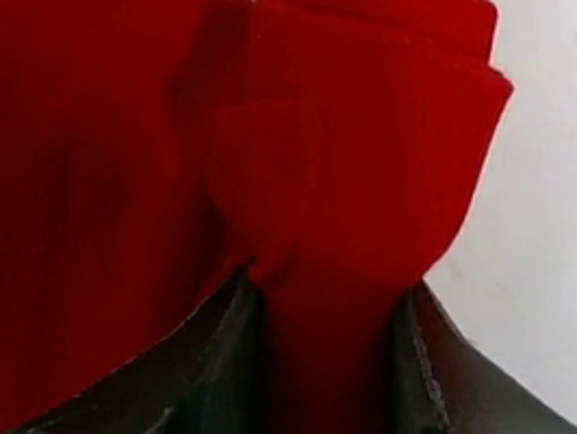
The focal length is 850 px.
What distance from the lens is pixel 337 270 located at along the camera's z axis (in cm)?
12.3

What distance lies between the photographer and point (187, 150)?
0.136 metres

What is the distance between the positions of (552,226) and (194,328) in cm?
10.4

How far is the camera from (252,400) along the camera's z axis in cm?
12.2

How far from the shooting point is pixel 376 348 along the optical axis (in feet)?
0.415

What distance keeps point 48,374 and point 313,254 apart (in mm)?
47

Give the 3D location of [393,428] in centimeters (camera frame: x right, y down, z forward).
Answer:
(1.6, 3.3, 13.1)

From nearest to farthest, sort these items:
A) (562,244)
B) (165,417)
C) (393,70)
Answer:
1. (165,417)
2. (393,70)
3. (562,244)

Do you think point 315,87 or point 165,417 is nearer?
point 165,417

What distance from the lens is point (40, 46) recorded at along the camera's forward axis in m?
0.132

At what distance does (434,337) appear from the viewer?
0.356ft

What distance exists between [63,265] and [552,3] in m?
0.112

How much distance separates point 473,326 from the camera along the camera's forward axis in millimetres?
185

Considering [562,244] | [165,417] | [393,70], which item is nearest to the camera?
[165,417]

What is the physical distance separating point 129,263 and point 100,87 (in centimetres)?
2.8

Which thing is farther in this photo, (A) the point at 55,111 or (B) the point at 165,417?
(A) the point at 55,111

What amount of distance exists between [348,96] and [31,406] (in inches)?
2.72

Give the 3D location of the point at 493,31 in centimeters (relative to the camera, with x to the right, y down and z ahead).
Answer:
(3.1, -2.8, 12.7)

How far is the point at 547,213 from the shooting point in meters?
0.186

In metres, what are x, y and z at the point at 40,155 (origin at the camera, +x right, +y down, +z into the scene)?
(-0.038, -0.010, 0.134)

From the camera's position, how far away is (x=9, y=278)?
0.441 ft

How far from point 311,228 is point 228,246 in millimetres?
20

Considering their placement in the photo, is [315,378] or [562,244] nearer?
[315,378]
